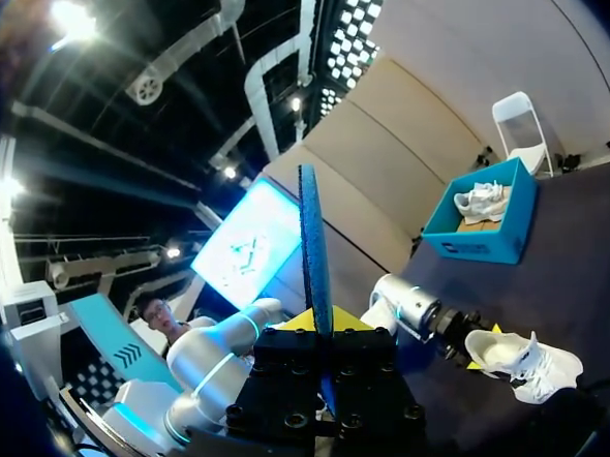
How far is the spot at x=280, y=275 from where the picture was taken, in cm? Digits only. 219
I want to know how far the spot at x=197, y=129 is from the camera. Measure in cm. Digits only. 433
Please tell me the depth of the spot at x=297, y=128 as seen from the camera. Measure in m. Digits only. 6.27
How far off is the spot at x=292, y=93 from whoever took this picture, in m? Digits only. 5.34
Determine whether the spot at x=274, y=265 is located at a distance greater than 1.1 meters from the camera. Yes.
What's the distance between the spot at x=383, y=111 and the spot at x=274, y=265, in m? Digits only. 2.12
